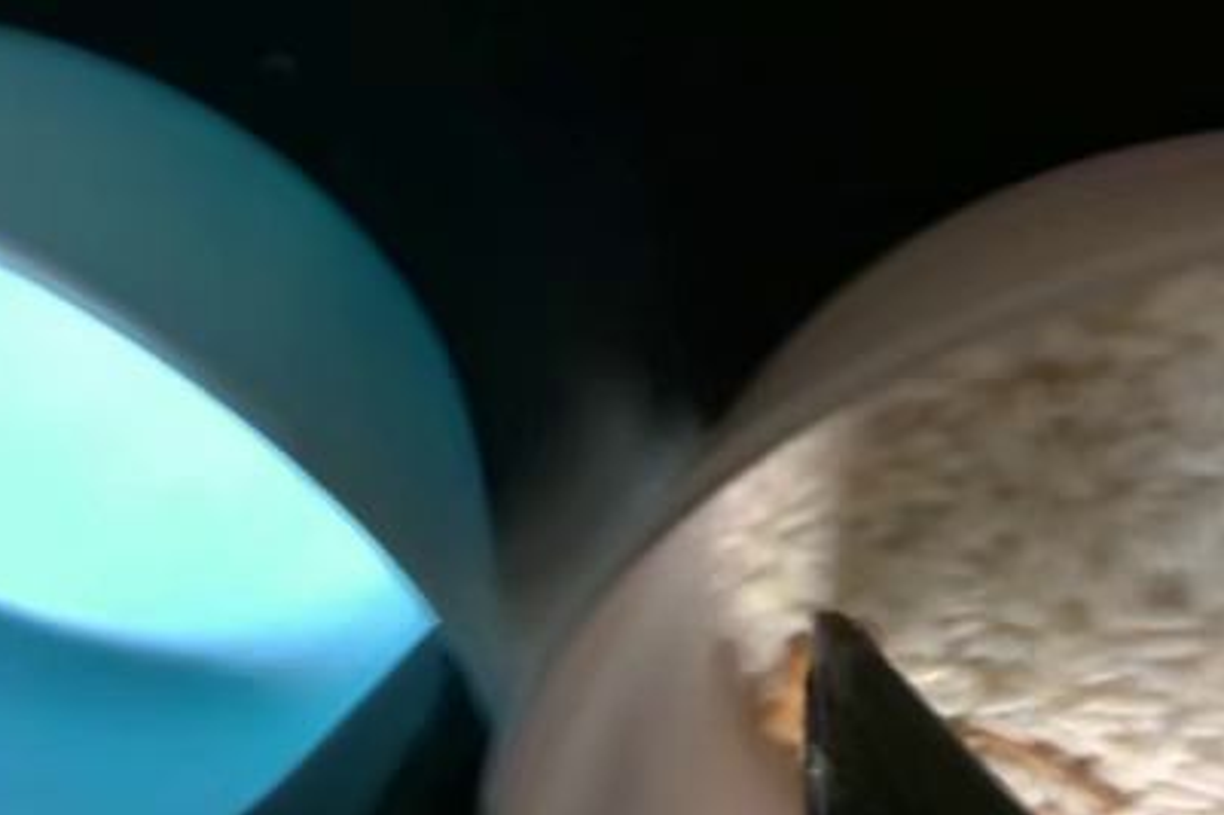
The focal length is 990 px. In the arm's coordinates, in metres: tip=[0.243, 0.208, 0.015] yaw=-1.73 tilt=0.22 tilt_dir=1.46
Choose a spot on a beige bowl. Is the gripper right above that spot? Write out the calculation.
Beige bowl: at (676, 554)
Spot straight below the gripper: (650, 645)
Offset right in the image: about 0.002 m
Offset up in the image: about 0.008 m
Image right, in the arm's axes = (cos(yaw), sin(yaw)) = (cos(-1.73), sin(-1.73)) = (-0.159, -0.987)
Image up, in the arm's axes = (-sin(yaw), cos(yaw)) = (0.987, -0.159)
Move = offset right * image right + offset up * image up = 0.002 * (-0.159, -0.987) + 0.008 * (0.987, -0.159) = (0.008, -0.003) m
New position = tip + move = (0.243, 0.208) + (0.008, -0.003) = (0.251, 0.205) m
Length of the move = sqrt(0.008^2 + (-0.003)^2) = 0.009 m
Lined up (within 0.02 m)? 0.009 < 0.02, so yes
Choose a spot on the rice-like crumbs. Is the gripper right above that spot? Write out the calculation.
Rice-like crumbs: at (1195, 496)
Spot straight below the gripper: (650, 645)
Offset right in the image: about 0.051 m
Offset up in the image: about 0.017 m
Image right, in the arm's axes = (cos(yaw), sin(yaw)) = (cos(-1.73), sin(-1.73)) = (-0.159, -0.987)
Image up, in the arm's axes = (-sin(yaw), cos(yaw)) = (0.987, -0.159)
Move = offset right * image right + offset up * image up = 0.051 * (-0.159, -0.987) + 0.017 * (0.987, -0.159) = (0.009, -0.053) m
New position = tip + move = (0.243, 0.208) + (0.009, -0.053) = (0.252, 0.155) m
Length of the move = sqrt(0.009^2 + (-0.053)^2) = 0.054 m
Lined up (within 0.02 m)? 0.054 >= 0.02, so no
